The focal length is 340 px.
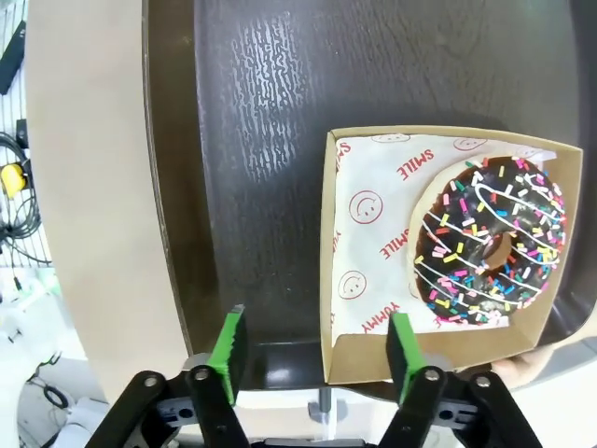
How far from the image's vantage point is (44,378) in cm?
165.2

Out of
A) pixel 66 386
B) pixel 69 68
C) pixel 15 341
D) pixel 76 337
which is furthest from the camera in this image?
pixel 66 386

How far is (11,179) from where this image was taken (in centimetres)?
47.9

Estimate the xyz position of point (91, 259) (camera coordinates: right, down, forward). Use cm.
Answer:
(-29.8, 3.7, 42.3)

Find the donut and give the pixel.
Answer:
[456, 251]

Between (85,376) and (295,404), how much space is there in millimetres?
1826

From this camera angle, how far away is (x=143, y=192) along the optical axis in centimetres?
39.5

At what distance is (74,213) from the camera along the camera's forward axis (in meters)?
0.40

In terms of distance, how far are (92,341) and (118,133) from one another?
0.34 meters

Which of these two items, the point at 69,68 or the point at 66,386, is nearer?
the point at 69,68

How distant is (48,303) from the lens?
566 millimetres

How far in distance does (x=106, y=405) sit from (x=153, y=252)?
1.94 metres

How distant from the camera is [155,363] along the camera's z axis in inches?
19.13

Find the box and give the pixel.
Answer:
[359, 366]

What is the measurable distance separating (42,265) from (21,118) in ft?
1.03

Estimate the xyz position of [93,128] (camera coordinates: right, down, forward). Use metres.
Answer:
(-0.264, -0.134, 0.365)

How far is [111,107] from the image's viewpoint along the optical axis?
0.36m

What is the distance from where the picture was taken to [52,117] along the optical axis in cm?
35.5

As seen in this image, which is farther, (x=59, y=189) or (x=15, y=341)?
(x=15, y=341)
